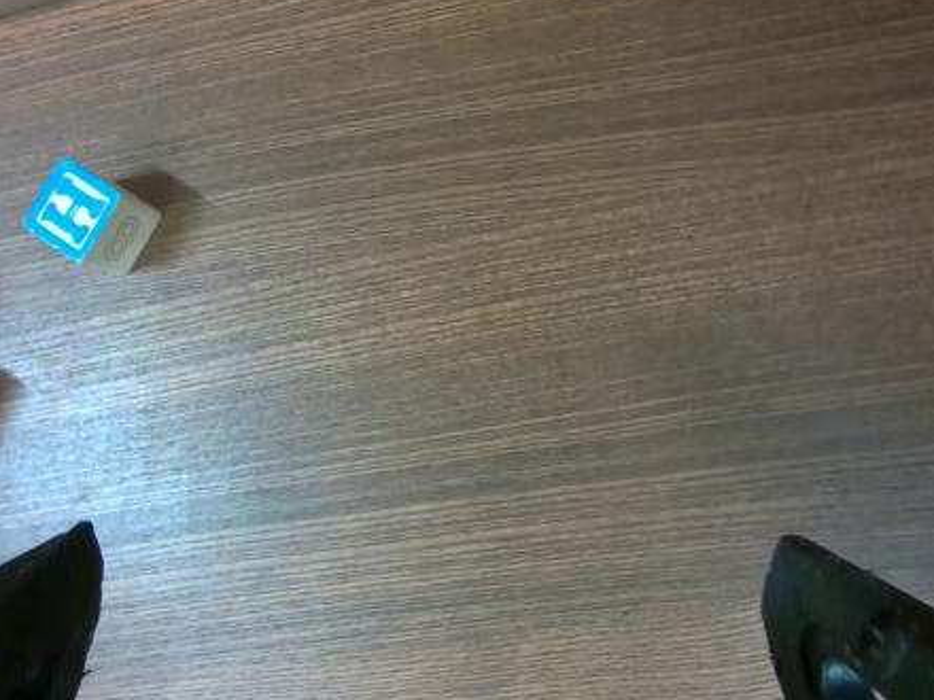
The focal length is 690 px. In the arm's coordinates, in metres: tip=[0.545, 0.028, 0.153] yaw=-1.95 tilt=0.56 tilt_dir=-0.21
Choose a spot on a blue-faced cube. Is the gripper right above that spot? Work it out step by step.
Blue-faced cube: pixel (92, 221)
Going straight down, the gripper lands at: (480, 464)
Offset right in the image ≈ -0.140 m
Offset up in the image ≈ 0.086 m
Image right, in the arm's axes = (cos(yaw), sin(yaw)) = (cos(-1.95), sin(-1.95)) = (-0.370, -0.929)
Image up, in the arm's axes = (-sin(yaw), cos(yaw)) = (0.929, -0.370)
Move = offset right × image right + offset up × image up = -0.140 × (-0.370, -0.929) + 0.086 × (0.929, -0.370) = (0.132, 0.098) m
Goal = tip + move = (0.545, 0.028) + (0.132, 0.098) = (0.677, 0.126) m
Length of the move = √(0.132² + 0.098²) = 0.164 m
Lined up (within 0.02 m)? 0.164 ≥ 0.02, so no
